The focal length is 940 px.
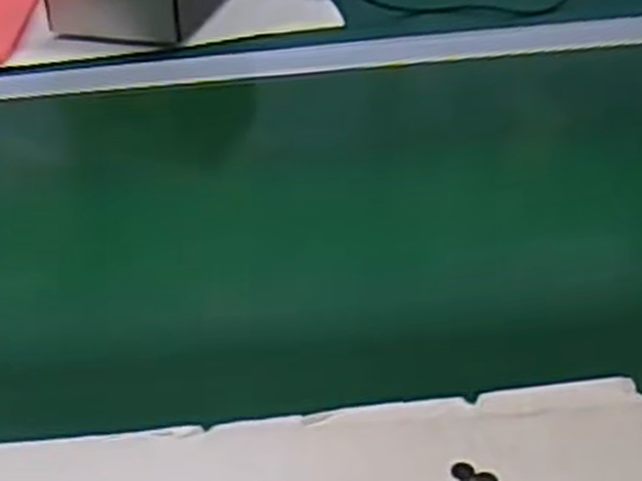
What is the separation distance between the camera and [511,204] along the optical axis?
1271mm

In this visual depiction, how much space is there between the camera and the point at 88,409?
4.342ft

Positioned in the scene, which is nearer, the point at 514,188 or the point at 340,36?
the point at 340,36

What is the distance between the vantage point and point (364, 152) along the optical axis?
1287 mm

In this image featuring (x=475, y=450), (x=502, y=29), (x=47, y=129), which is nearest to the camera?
(x=475, y=450)

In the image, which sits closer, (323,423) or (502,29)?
(323,423)

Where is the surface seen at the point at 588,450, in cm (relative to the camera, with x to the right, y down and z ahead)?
(11.2, 9.0, 42.0)

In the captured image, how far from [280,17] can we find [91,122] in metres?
0.502

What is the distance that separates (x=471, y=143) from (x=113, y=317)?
54.0cm

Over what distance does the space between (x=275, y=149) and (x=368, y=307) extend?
25.2cm

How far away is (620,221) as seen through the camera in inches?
50.38

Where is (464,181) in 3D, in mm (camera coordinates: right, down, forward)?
(181, -74, 1272)

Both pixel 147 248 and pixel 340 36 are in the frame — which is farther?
pixel 147 248

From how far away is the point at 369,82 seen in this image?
1.260m

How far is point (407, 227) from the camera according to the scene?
1298 mm

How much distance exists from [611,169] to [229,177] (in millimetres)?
483

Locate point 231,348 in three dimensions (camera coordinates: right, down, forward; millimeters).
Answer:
(-128, 155, 1341)

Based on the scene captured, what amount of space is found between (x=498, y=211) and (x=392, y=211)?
0.134 m

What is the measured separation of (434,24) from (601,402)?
44.4cm

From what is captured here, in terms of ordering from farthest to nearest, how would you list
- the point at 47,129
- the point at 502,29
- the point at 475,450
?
1. the point at 47,129
2. the point at 502,29
3. the point at 475,450

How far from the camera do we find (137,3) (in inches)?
29.92

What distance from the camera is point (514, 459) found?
16.39 inches

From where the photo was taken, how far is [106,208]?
1285 millimetres
